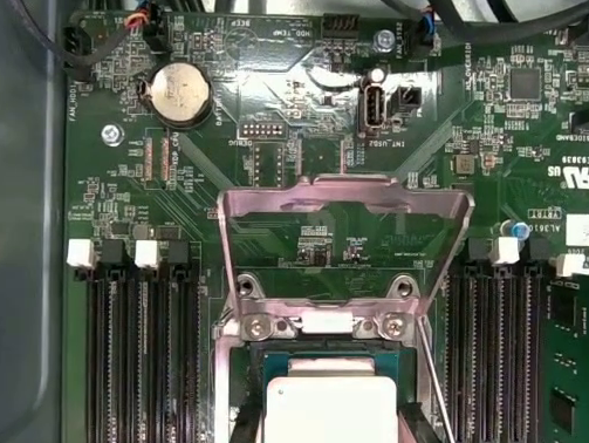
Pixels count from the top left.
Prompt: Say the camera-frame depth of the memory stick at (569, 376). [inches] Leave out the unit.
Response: 6

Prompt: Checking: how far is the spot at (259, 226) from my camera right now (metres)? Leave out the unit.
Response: 0.16

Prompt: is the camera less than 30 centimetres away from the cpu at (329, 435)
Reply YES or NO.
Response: YES.

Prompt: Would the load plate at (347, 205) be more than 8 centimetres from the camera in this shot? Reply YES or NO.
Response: YES.

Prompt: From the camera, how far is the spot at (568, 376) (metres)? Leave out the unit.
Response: 0.15

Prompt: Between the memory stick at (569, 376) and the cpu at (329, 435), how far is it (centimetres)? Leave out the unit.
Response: 8

